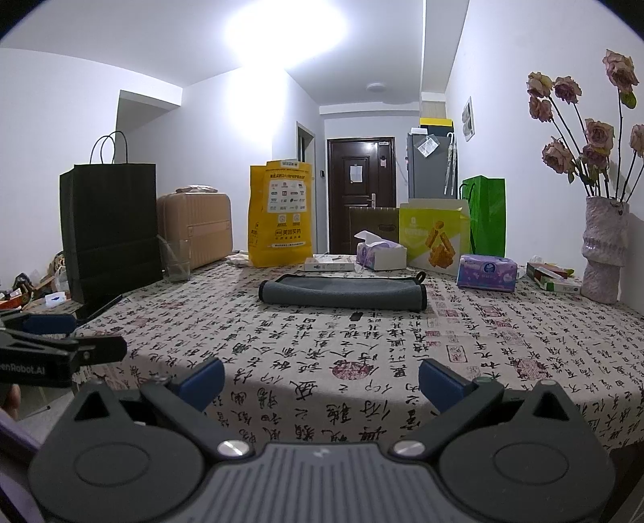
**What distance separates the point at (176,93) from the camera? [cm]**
292.0 centimetres

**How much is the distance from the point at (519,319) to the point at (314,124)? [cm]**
479.7 centimetres

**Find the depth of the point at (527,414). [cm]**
5.9 centimetres

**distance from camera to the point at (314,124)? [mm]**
4326 millimetres

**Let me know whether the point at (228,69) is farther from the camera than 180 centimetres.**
Yes

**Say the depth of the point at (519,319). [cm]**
41.8 centimetres

